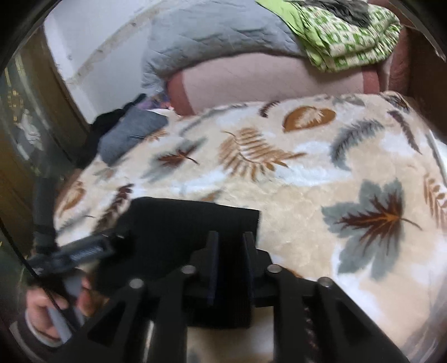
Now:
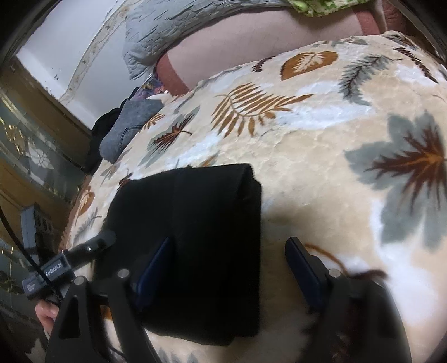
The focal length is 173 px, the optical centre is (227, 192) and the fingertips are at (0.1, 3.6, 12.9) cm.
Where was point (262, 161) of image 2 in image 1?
[260, 205]
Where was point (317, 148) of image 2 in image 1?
[302, 202]
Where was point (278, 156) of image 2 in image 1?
[272, 203]
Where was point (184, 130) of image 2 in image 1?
[190, 157]
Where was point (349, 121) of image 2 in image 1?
[330, 183]
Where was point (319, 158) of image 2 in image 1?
[302, 210]
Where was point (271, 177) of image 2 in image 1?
[265, 218]
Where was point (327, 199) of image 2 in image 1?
[303, 240]
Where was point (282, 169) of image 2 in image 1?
[273, 214]
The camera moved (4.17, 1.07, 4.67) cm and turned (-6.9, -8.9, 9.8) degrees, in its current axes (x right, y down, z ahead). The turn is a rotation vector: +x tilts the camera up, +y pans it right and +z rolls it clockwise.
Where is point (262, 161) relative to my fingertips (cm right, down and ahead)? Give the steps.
Match in image 1: (260, 205)
Lens distortion: small
Without the rotation = (260, 205) rotated by (6.9, 8.9, -9.8) degrees = (289, 176)
Disparity in x = 289 − 262 = 27 px
Pixels from centre = 289 − 227 = 62 px
Depth = (focal length × move right − pixels from centre × move ahead) ÷ disparity = (173 × 4.17 − 62 × 4.67) ÷ 27 = (721.41 − 289.54) ÷ 27 = 431.87 ÷ 27 = 16.0 cm
Right of the camera = (x − centre x) × depth ÷ focal length = (262 − 227) × 16.0 ÷ 173 = 3.2 cm
Down from the camera = (y − centre y) × depth ÷ focal length = (161 − 192) × 16.0 ÷ 173 = -2.9 cm
Offset = (right, down, depth) − fingertips = (3.2, -2.9, 16.0) − (0.1, 3.6, 12.9) = (3.1, -6.5, 3.1) cm
Would closing now pinch that exact spot? no
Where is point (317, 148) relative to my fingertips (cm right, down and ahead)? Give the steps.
Match in image 1: (302, 202)
Lens distortion: too large to triangulate
Depth by eye ≈ 14.3 cm
Right of the camera ≈ 8.5 cm
Down from the camera ≈ -4.1 cm
Offset = (right, down, depth) − fingertips = (8.5, -4.1, 14.3) − (0.1, 3.6, 12.9) = (8.4, -7.7, 1.4) cm
Would closing now pinch that exact spot? no
